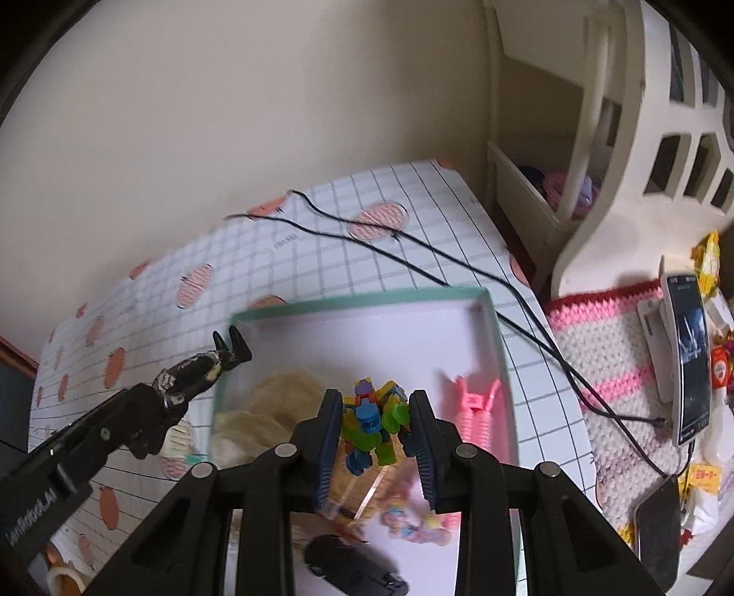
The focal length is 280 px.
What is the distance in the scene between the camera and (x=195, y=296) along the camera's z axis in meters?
0.32

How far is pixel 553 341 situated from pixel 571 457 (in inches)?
3.97

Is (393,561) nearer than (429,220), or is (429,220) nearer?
(393,561)

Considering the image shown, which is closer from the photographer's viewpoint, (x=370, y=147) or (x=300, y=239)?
(x=300, y=239)

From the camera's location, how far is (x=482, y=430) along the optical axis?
0.17m

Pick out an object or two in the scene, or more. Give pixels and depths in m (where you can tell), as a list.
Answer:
- crocheted mat [610,330]: 0.203 m
- black toy [353,569]
- white basket [405,336]: 0.235 m
- phone [688,349]
- pink clip [475,413]: 0.175 m

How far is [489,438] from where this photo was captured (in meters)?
0.16

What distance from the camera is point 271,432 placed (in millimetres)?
173

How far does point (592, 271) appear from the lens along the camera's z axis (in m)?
0.20

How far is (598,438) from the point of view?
0.16 metres

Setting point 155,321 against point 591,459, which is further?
point 155,321

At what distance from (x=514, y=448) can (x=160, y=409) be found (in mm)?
208

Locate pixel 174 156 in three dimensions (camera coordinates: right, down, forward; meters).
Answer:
(-0.304, -0.259, 0.298)

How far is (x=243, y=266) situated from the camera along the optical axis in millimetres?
324

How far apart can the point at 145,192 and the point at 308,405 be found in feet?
1.52

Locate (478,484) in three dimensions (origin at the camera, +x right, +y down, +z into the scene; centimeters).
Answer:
(2.9, 4.4, 6.4)

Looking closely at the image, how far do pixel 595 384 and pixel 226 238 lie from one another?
48.1 centimetres

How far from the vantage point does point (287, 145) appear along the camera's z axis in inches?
13.44
